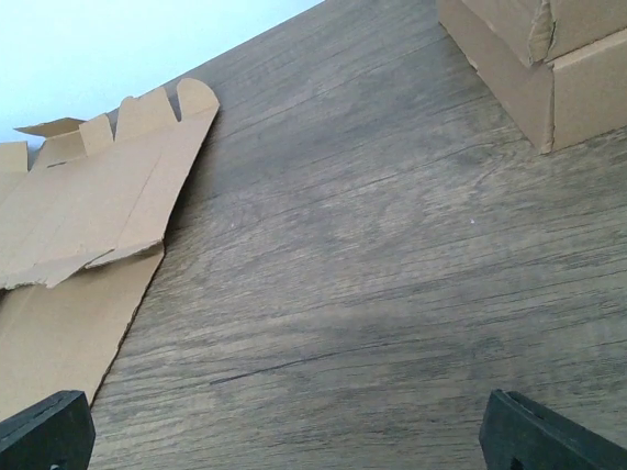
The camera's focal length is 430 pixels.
Prompt: Is the gap between the fingertips and the box near column 569, row 99 smaller than 14 centimeters? Answer yes or no.
Response: no

